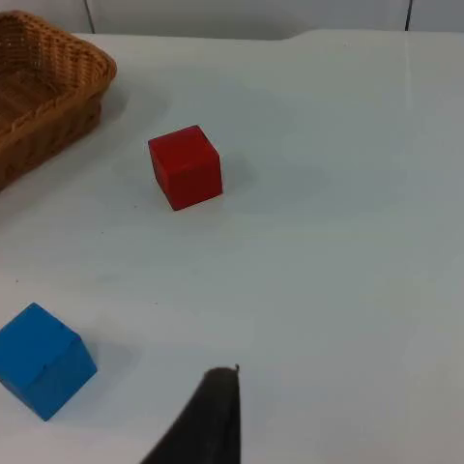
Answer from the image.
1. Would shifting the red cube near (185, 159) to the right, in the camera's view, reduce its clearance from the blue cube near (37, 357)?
no
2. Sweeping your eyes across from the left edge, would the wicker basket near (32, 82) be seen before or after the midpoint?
before
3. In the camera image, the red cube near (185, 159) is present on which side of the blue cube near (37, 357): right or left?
right
